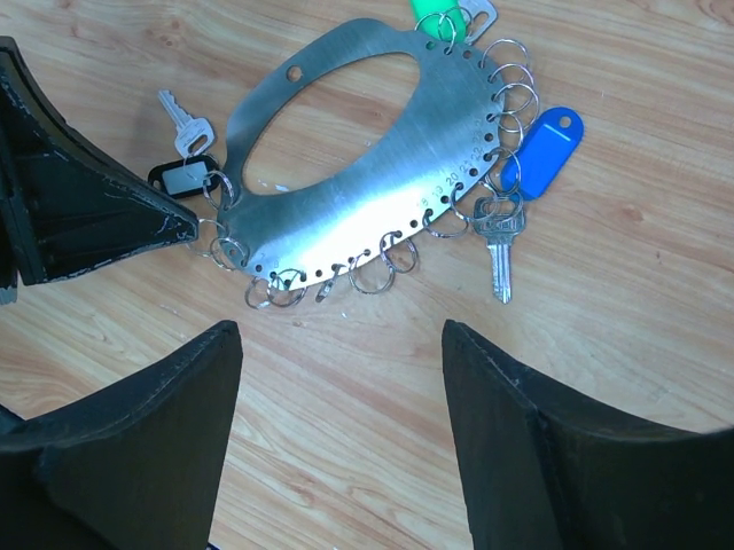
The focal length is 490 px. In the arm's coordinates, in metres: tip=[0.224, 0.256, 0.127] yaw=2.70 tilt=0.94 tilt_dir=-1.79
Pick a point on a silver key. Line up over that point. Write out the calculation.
Silver key: at (193, 126)
Going straight down, the gripper lands at: (395, 312)
Offset right in the image: about -0.119 m
Offset up in the image: about 0.109 m
Image right, in the arm's axes = (cos(yaw), sin(yaw)) = (cos(2.70), sin(2.70)) = (-0.904, 0.427)
Image up, in the arm's axes = (-sin(yaw), cos(yaw)) = (-0.427, -0.904)
Move = offset right * image right + offset up * image up = -0.119 * (-0.904, 0.427) + 0.109 * (-0.427, -0.904) = (0.061, -0.149) m
New position = tip + move = (0.224, 0.256) + (0.061, -0.149) = (0.285, 0.107) m
Distance to move = sqrt(0.061^2 + (-0.149)^2) = 0.161 m
Lined up already (within 0.02 m)? 0.161 >= 0.02, so no
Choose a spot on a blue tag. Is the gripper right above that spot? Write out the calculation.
Blue tag: at (554, 136)
Going straight down, the gripper lands at: (395, 312)
Offset right in the image: about 0.078 m
Offset up in the image: about 0.082 m
Image right, in the arm's axes = (cos(yaw), sin(yaw)) = (cos(2.70), sin(2.70)) = (-0.904, 0.427)
Image up, in the arm's axes = (-sin(yaw), cos(yaw)) = (-0.427, -0.904)
Move = offset right * image right + offset up * image up = 0.078 * (-0.904, 0.427) + 0.082 * (-0.427, -0.904) = (-0.106, -0.041) m
New position = tip + move = (0.224, 0.256) + (-0.106, -0.041) = (0.118, 0.215) m
Distance to move = sqrt((-0.106)^2 + (-0.041)^2) = 0.114 m
Lined up (within 0.02 m)? 0.114 >= 0.02, so no
